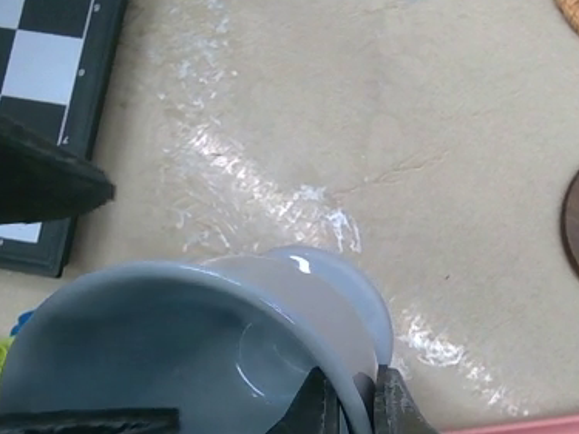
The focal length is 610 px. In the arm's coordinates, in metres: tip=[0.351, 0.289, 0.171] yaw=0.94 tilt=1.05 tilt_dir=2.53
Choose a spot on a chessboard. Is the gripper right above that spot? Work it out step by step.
Chessboard: at (10, 11)
Where the gripper would land: (375, 396)
Offset right in the image ≈ -0.186 m
Offset up in the image ≈ 0.195 m
Image right, in the arm's axes = (cos(yaw), sin(yaw)) = (cos(0.94), sin(0.94)) = (0.590, 0.808)
Image up, in the arm's axes = (-sin(yaw), cos(yaw)) = (-0.808, 0.590)
Move = offset right × image right + offset up × image up = -0.186 × (0.590, 0.808) + 0.195 × (-0.808, 0.590) = (-0.267, -0.035) m
New position = tip + move = (0.351, 0.289) + (-0.267, -0.035) = (0.084, 0.254) m
Length of the move = √((-0.267)² + (-0.035)²) = 0.269 m
Lined up (within 0.02 m)? 0.269 ≥ 0.02, so no
